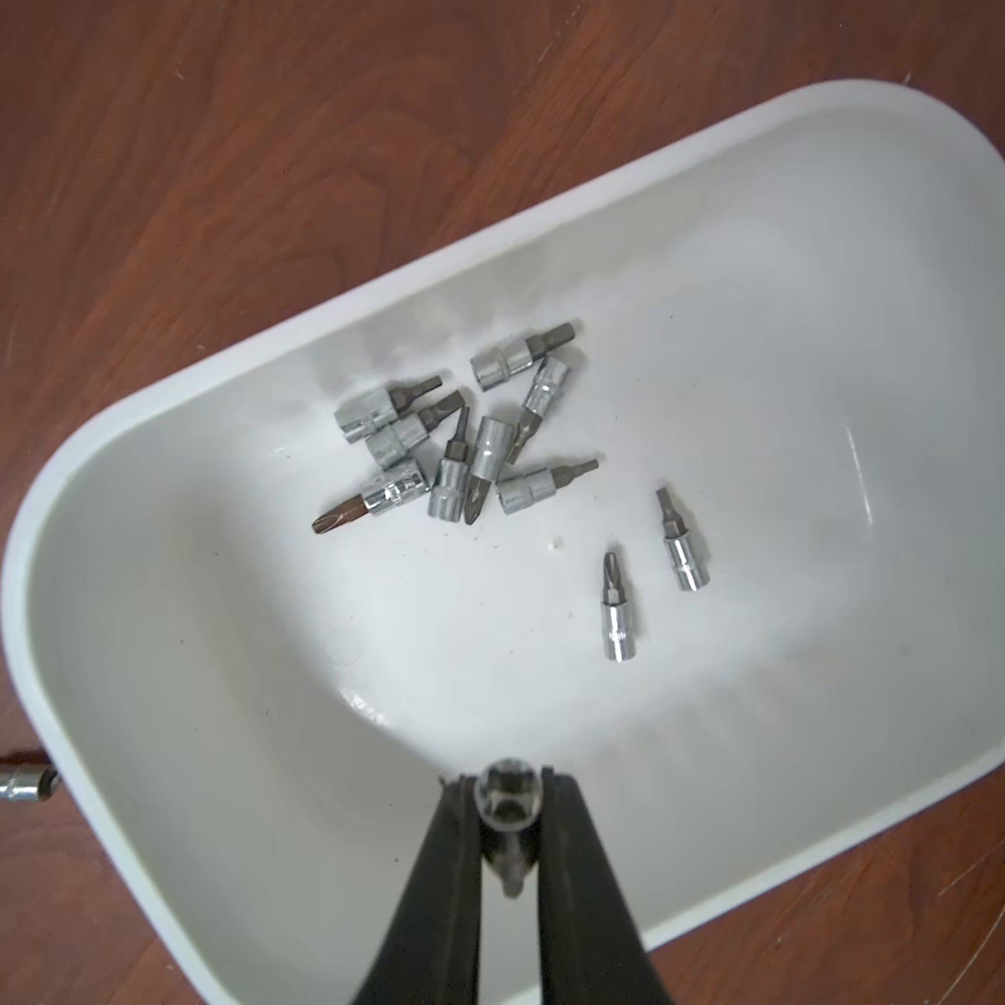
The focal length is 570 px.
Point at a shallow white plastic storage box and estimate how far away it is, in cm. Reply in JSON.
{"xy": [911, 347], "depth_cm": 16.1}
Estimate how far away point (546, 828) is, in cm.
8.2
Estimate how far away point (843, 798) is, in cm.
15.7
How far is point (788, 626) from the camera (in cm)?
20.7
